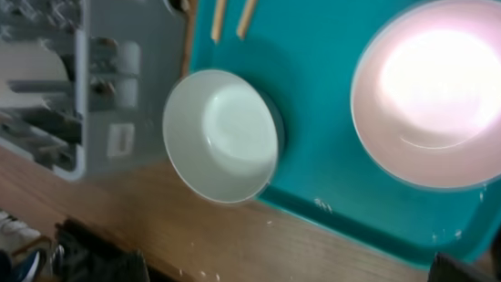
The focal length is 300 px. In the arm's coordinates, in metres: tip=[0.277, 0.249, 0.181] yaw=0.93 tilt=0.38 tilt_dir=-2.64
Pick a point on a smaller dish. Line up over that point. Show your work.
Smaller dish: pixel (222, 122)
Where the gripper would land: (358, 144)
Error right in the image ≈ -0.140 m
Error up in the image ≈ 0.012 m
Image right, in the arm's axes = (cos(yaw), sin(yaw)) = (cos(0.93), sin(0.93)) = (0.598, 0.802)
Image up, in the arm's axes = (-sin(yaw), cos(yaw)) = (-0.802, 0.598)
Move = error right * image right + error up * image up = -0.140 * (0.598, 0.802) + 0.012 * (-0.802, 0.598) = (-0.093, -0.105) m
New position = tip + move = (0.277, 0.249) + (-0.093, -0.105) = (0.184, 0.144) m
Distance to move = sqrt((-0.093)^2 + (-0.105)^2) = 0.140 m
Already lined up (within 0.02 m)? 0.140 >= 0.02, so no
